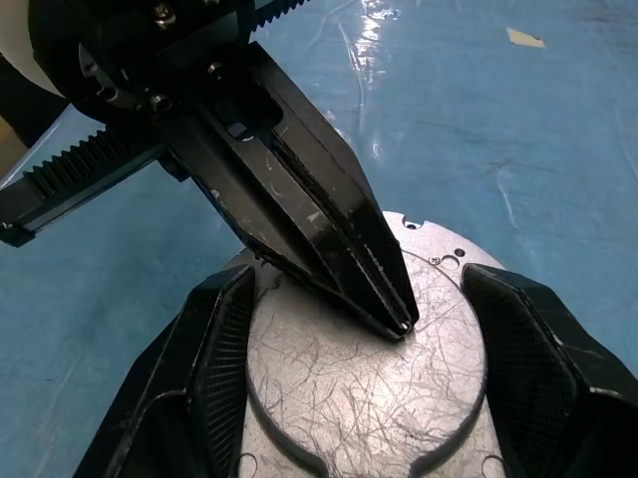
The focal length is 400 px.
Camera distance of the spot at (249, 449) in cm? Roughly is fine. Answer: about 7 centimetres
Can you see whether the spot at (290, 254) or the spot at (534, 105) is farther from the camera? Answer: the spot at (534, 105)
please estimate depth for the spot at (164, 17)
(in cm) Roughly is fine. Answer: about 8 centimetres
For this image, determine the depth of the spot at (354, 159). (in cm) Roughly is fine. Answer: about 8 centimetres
The spot at (354, 159) to the spot at (276, 353), how far in cm? Roughly is fine. Answer: about 4 centimetres
i need the depth for the spot at (276, 353)
(in cm) Roughly is fine. Answer: about 8 centimetres
How far from the camera would you say the spot at (383, 391) is in cm? Roughly is fine. Answer: about 7 centimetres
